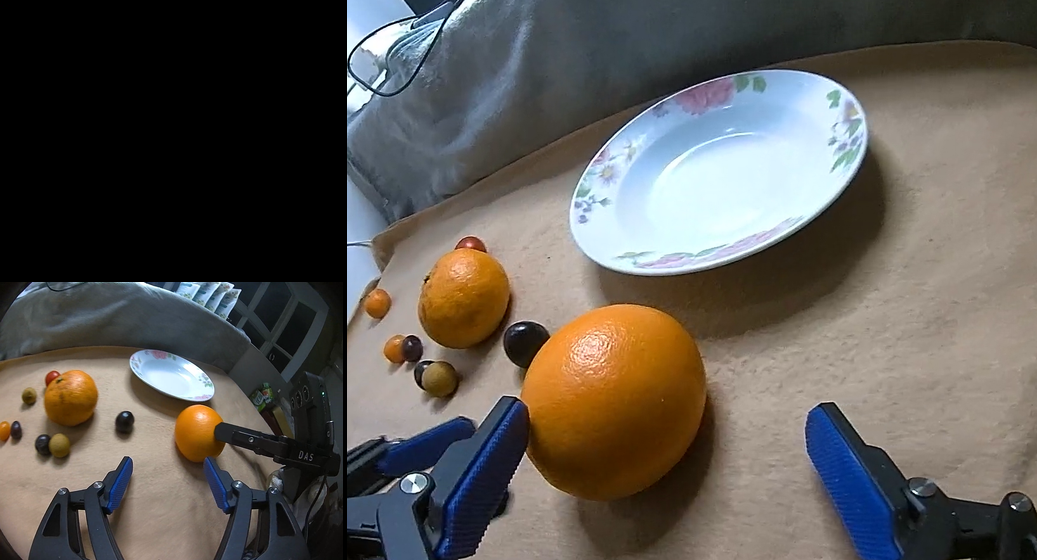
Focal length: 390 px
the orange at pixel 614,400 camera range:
112 mm
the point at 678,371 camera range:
126 mm
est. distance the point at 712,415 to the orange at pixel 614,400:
52 mm
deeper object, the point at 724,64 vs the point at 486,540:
The point at 724,64
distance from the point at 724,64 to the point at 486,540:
352 mm
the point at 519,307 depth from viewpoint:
247 mm
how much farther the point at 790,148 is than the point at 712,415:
69 mm
